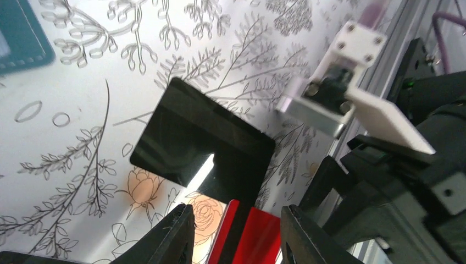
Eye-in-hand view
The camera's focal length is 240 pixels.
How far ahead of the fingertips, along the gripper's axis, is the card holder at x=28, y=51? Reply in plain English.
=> Looking down the gripper's axis, the fingertips are behind the card holder at x=28, y=51 by 1.0 in.
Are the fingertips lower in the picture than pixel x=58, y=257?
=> No.
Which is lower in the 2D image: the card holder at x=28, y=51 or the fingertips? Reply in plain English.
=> The fingertips are lower in the 2D image.
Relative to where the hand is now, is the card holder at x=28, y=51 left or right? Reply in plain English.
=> The card holder at x=28, y=51 is positioned to the gripper's left.
